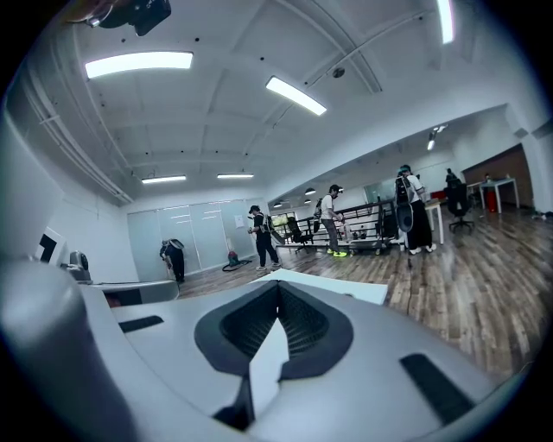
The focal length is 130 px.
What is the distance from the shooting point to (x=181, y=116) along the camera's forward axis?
1926mm

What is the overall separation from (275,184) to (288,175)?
0.819 meters

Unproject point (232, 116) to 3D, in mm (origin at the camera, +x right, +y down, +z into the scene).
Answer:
(-1092, -2349, 2475)

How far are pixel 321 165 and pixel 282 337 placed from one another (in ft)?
11.980

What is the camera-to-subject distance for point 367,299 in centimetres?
31.3

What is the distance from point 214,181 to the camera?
4524 mm

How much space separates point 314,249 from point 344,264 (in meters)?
1.520

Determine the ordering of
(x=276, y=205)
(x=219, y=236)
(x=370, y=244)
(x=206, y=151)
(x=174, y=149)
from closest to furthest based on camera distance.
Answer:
1. (x=370, y=244)
2. (x=174, y=149)
3. (x=206, y=151)
4. (x=219, y=236)
5. (x=276, y=205)

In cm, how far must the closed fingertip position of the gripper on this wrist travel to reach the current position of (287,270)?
68.7

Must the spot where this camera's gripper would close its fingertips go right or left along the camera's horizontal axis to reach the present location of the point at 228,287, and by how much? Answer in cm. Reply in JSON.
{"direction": "left", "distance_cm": 97.8}

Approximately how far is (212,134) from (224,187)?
2.162 m

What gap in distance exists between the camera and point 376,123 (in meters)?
1.983

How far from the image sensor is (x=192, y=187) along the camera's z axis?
13.263ft

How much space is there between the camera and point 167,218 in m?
3.449

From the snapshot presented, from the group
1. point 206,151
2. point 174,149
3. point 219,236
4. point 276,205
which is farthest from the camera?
point 276,205

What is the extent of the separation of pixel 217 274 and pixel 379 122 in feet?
17.487

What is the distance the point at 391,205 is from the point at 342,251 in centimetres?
153.0

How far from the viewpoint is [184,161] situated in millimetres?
3106

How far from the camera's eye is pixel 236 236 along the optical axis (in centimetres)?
464.8

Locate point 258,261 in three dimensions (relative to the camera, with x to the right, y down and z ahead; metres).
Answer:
(-0.622, 1.309, 3.842)

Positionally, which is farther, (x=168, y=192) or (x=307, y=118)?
(x=168, y=192)

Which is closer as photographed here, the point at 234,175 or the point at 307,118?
the point at 307,118

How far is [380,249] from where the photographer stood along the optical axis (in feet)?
6.588

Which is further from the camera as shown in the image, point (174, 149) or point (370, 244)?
point (174, 149)

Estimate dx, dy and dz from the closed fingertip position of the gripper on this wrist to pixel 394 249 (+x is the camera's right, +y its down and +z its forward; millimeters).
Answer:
(2264, 551, 1925)

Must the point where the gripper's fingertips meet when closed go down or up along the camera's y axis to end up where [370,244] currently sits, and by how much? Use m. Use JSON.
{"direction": "down", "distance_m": 0.488}

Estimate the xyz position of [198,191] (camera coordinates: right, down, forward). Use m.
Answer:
(-2.866, -0.962, 4.146)
